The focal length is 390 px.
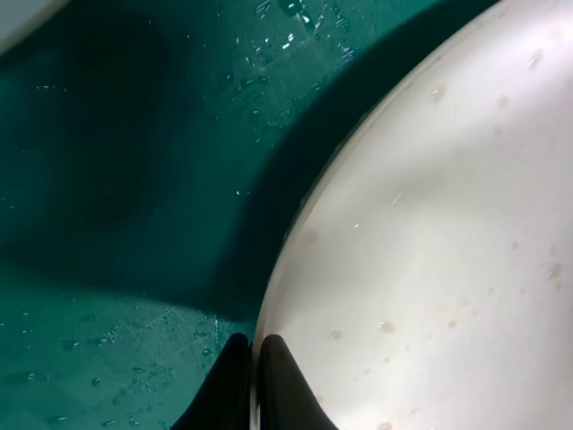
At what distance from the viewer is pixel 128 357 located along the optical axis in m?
0.10

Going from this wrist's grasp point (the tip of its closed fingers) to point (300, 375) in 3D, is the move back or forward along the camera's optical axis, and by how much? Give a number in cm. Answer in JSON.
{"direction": "back", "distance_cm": 2.2}

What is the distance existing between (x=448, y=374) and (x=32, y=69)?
0.464ft

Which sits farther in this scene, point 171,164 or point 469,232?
point 469,232

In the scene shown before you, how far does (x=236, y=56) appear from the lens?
82 mm

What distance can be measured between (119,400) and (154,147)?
73mm

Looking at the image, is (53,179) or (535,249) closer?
(53,179)

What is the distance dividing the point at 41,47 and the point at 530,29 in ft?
0.35

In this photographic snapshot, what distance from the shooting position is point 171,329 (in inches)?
3.98

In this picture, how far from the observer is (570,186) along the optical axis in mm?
114

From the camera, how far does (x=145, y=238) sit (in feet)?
0.30

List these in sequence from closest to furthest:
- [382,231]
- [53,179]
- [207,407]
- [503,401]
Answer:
[207,407] < [53,179] < [382,231] < [503,401]

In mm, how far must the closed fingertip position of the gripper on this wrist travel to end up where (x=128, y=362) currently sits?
35

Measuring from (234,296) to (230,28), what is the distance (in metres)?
0.07

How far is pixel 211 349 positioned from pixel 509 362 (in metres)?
0.10

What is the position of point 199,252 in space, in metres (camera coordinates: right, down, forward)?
(-0.022, 0.009, 0.096)

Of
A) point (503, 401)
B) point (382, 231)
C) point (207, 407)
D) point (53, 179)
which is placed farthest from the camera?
point (503, 401)

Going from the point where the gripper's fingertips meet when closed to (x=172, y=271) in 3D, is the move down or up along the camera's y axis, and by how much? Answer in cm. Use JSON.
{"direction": "up", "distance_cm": 2.0}

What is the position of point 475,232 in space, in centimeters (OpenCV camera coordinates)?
(5.2, 0.5, 11.1)

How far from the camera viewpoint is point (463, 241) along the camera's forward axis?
0.11 metres

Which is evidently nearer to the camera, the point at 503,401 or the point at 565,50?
the point at 565,50

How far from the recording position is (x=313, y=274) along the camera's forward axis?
102 mm

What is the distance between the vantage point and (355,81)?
0.293 ft

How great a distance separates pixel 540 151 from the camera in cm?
10.7

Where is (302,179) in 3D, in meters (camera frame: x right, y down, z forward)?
(0.004, -0.008, 0.094)

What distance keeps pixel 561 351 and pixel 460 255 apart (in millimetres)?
65

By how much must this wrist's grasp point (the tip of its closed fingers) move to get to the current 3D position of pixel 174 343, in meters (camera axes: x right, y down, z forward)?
(-0.022, 0.001, 0.008)
